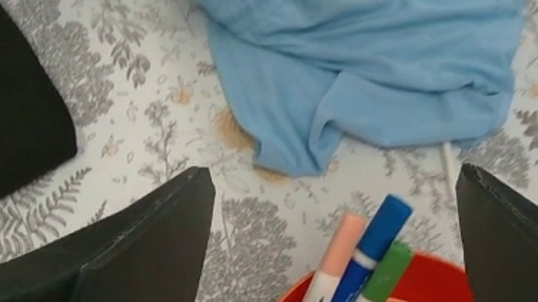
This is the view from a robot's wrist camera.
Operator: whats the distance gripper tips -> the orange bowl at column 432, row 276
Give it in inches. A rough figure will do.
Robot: 7
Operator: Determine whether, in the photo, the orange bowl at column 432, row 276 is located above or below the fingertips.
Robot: below
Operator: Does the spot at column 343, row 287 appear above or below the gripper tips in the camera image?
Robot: below
